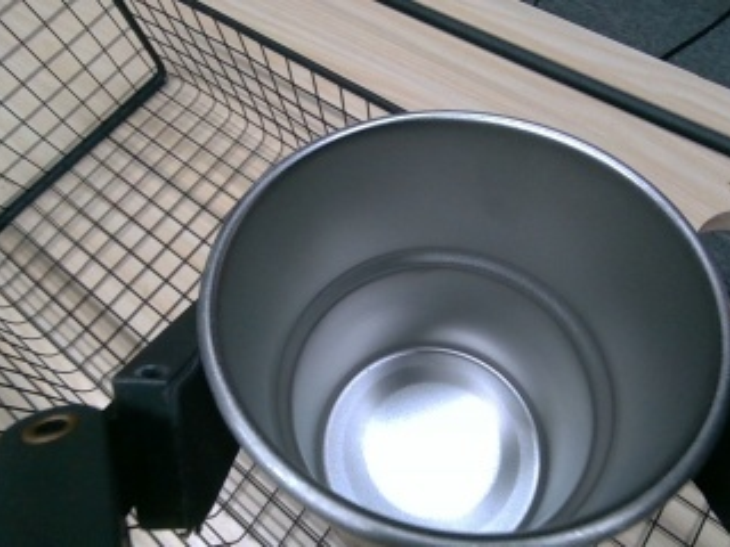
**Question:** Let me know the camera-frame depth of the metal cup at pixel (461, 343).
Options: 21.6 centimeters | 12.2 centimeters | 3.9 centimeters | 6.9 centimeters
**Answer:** 12.2 centimeters

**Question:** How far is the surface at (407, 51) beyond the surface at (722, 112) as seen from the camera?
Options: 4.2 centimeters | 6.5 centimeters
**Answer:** 4.2 centimeters

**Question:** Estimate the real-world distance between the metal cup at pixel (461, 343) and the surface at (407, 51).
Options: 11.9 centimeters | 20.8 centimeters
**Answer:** 20.8 centimeters

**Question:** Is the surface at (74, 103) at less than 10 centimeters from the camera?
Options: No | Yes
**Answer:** No

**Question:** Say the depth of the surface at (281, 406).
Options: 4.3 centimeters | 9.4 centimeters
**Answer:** 9.4 centimeters

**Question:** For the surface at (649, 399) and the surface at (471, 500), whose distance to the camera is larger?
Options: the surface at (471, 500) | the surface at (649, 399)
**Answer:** the surface at (471, 500)

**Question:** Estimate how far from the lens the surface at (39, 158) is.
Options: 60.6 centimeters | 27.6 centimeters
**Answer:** 27.6 centimeters

